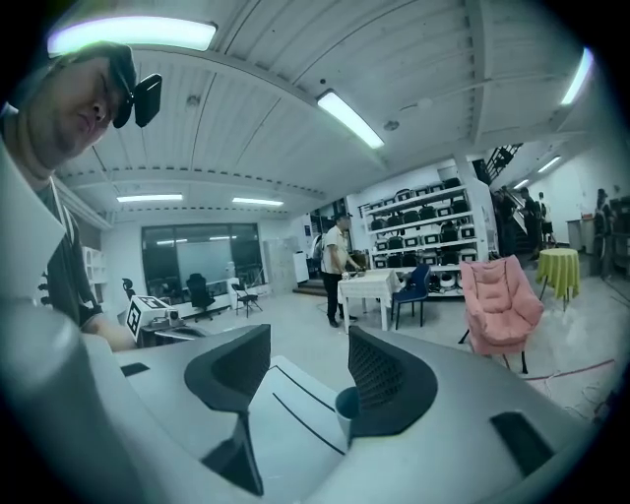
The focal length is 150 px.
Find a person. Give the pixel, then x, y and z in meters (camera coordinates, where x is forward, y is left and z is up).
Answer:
(335, 265), at (2.183, -0.323, -0.188)

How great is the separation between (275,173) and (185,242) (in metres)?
3.19

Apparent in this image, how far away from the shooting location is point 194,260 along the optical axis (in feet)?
11.68

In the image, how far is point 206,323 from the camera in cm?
277.8

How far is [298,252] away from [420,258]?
154.55 inches

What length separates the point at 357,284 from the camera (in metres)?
1.75

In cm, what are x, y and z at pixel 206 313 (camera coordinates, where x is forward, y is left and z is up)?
(330.9, 286.3, -162.9)

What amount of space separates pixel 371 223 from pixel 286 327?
104.38 inches

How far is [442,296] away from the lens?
222.3 cm

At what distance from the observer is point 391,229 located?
2.69m

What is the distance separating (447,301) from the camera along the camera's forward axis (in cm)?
200.0

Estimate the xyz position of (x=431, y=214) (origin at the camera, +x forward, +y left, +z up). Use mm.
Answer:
(2171, -2080, 679)

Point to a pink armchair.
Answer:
[500,300]

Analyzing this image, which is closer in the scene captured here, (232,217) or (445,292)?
(445,292)

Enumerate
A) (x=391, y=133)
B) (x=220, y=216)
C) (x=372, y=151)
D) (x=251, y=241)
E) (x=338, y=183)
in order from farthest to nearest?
(x=251, y=241), (x=220, y=216), (x=338, y=183), (x=372, y=151), (x=391, y=133)

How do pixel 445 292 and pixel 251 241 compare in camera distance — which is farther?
pixel 251 241

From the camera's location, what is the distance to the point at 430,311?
1.89m

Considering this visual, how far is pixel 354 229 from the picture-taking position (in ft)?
26.05

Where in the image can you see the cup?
[346, 404]

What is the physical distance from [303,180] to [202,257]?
3534mm
